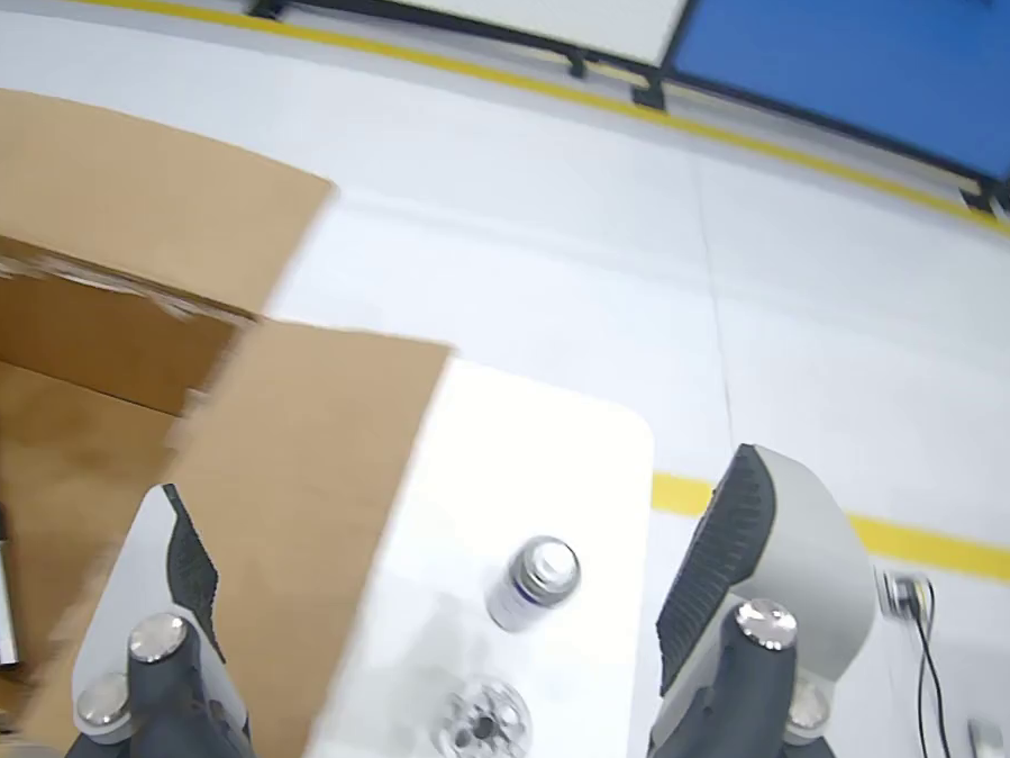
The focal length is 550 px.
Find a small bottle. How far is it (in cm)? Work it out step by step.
Position in the image: (543, 576)
Edge pixels: (510, 561), (555, 607)
Size in the image = sqrt((555 - 510)**2 + (607 - 561)**2) = 64 px
Physical size ~ 4.0 cm
Distance = focal length * physical size / size in the image = 550 * 4.0 / 64 = 34.4 cm
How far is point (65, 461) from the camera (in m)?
0.413
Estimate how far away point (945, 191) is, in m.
2.088
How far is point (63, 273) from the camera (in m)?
0.334
